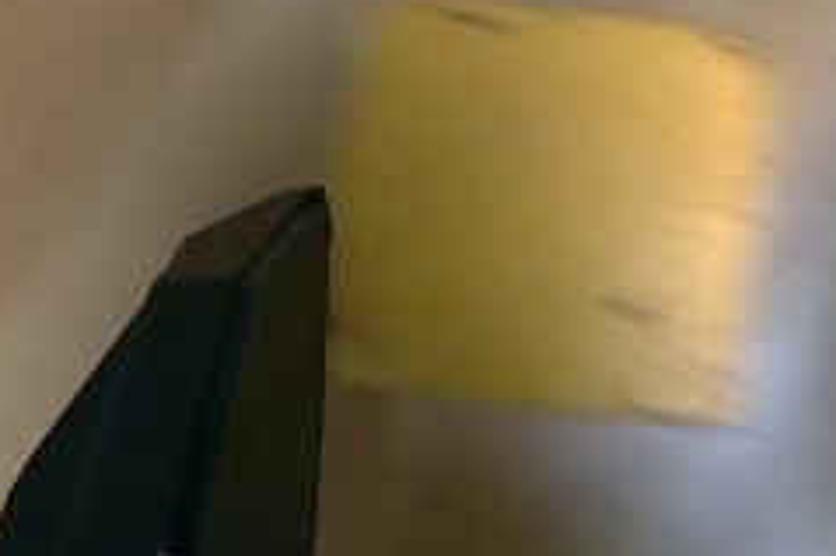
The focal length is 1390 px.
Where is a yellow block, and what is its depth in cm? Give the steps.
Position in the image: (554, 173)
Edge pixels: (529, 399), (573, 17)
Size in pixels = √((573 − 529)² + (399 − 17)²) = 385 px
Physical size ≈ 3.8 cm
Depth = focal length × physical size / size in pixels = 1390 × 3.8 / 385 = 13.7 cm
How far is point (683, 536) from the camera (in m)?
0.163
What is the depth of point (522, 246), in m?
0.135
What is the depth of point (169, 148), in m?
0.168
